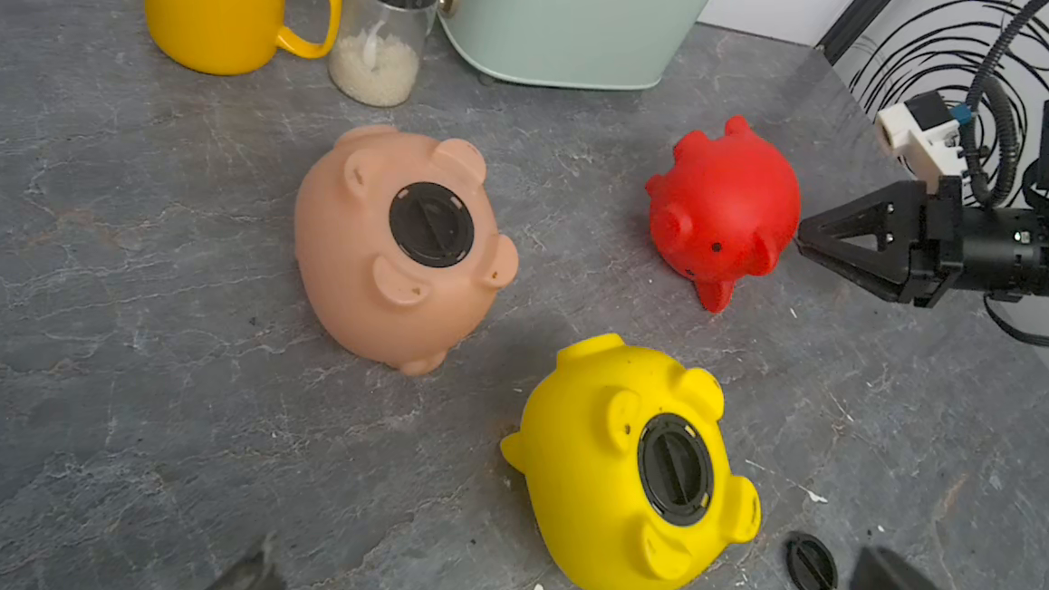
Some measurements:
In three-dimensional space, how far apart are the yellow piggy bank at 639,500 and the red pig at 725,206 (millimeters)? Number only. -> 228
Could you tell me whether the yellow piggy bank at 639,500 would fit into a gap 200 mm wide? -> yes
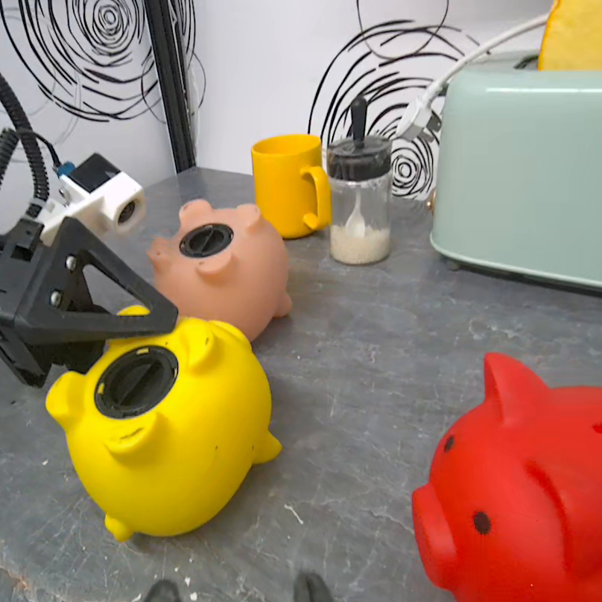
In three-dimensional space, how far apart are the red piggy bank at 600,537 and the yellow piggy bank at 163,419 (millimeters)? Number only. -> 166
